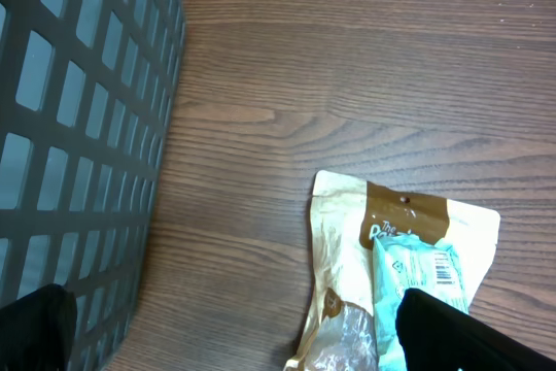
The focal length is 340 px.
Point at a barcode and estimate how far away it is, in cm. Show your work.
Pixel: (442, 263)
Edge pixels: (442, 253), (446, 284)
Apparent size = √((446 − 442)² + (284 − 253)²) = 31 px
Actual size ≈ 2.3 cm
Distance from the camera = focal length × actual size / apparent size = 340 × 2.3 / 31 = 25.2 cm
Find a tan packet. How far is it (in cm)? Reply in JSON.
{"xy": [359, 210], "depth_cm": 27.3}
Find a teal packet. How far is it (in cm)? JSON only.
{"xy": [415, 264], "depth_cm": 24.5}
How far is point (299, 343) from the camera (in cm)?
29.3
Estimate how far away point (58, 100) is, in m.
0.128
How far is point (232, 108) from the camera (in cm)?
32.2
